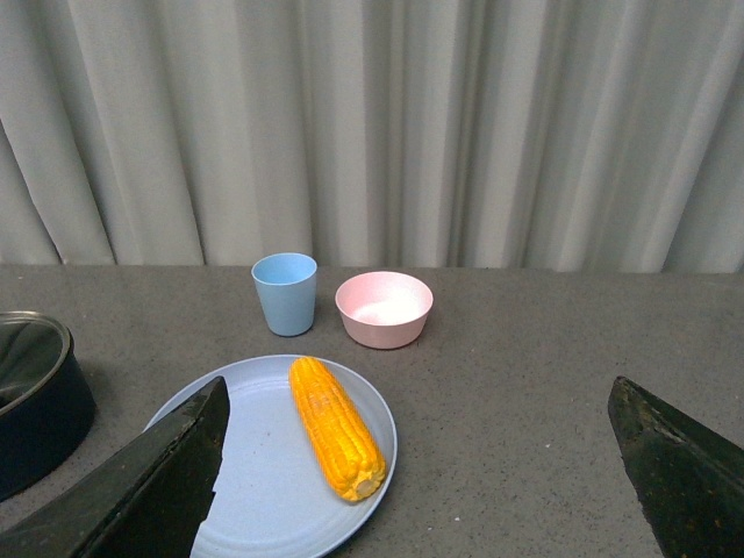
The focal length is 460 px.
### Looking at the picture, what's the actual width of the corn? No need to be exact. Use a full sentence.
For the corn, the width is 2 in.

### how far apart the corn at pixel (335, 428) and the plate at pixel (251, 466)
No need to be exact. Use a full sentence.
Going straight from the corn to the plate covers 4 in.

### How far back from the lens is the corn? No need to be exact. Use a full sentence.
By my estimate, the corn is 15 in from the camera.

